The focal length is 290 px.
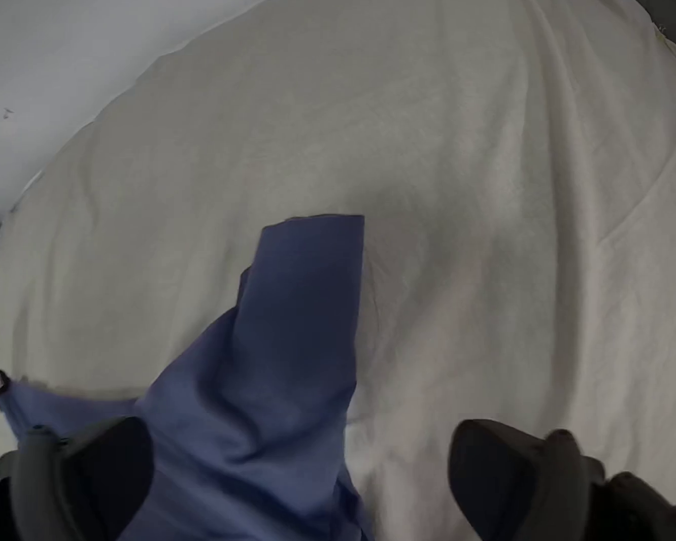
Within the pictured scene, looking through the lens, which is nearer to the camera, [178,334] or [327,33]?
[178,334]

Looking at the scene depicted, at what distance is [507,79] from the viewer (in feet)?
0.621

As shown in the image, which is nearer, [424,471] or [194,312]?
[424,471]

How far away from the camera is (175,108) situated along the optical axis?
32.1 cm

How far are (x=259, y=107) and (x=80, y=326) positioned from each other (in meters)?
0.301

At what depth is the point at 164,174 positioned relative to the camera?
26.0 cm

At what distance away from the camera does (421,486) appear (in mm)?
122

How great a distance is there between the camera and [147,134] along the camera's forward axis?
318mm

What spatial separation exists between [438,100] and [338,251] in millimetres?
158

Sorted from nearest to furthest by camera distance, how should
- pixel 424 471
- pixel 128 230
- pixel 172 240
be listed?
pixel 424 471
pixel 172 240
pixel 128 230

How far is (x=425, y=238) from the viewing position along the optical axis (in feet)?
0.546

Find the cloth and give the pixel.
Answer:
(265, 448)

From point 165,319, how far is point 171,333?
0.014m

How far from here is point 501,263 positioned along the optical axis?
14.8 centimetres

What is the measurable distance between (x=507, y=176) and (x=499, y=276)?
2.68 inches

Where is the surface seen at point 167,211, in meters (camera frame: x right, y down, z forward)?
(-0.158, -0.057, 0.234)

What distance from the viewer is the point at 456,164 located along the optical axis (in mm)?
177

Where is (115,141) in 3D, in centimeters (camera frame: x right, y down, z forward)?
(-36.9, -22.9, 36.0)
